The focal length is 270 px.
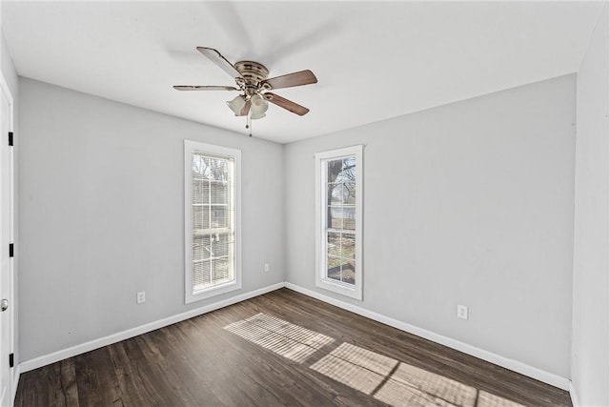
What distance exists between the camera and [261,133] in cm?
397

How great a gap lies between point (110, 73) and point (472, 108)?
322 centimetres

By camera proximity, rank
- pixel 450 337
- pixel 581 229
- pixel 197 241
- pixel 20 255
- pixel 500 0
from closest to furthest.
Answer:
pixel 500 0 → pixel 581 229 → pixel 20 255 → pixel 450 337 → pixel 197 241

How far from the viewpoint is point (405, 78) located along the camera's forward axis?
2258 mm

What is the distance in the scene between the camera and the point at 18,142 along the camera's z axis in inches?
88.6

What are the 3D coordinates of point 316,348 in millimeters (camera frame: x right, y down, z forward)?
(120, 1454, 2721)

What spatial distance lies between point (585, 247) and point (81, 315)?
4.11m

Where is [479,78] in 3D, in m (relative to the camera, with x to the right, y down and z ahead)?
(1.44, -1.03, 2.23)

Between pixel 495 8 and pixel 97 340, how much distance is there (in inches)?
160

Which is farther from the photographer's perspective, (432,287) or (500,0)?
(432,287)

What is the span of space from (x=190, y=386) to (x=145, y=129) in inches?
101

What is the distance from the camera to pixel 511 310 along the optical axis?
2.38 m

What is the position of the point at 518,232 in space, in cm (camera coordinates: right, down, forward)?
(185, 25, 235)

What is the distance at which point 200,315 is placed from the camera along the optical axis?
3.45 meters

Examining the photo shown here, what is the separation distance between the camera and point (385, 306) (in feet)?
10.8

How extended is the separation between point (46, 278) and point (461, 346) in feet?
12.8

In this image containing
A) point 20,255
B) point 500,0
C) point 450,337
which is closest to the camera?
point 500,0

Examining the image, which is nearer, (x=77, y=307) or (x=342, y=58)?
(x=342, y=58)

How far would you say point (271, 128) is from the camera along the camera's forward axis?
12.1 ft

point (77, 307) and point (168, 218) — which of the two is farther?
point (168, 218)

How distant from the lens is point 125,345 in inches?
108

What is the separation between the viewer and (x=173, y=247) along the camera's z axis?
3.24 metres

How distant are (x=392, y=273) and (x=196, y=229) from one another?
251 centimetres
